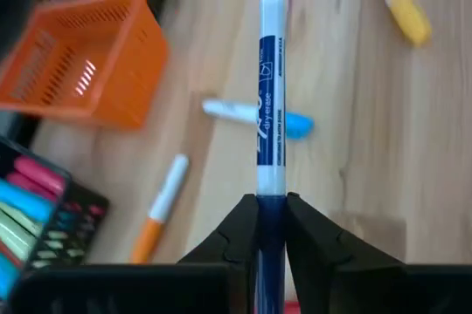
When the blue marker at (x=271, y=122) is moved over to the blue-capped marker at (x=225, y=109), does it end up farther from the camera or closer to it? Farther.
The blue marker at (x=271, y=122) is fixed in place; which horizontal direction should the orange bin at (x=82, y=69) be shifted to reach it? Right.
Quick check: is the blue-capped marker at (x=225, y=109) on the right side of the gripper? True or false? False.
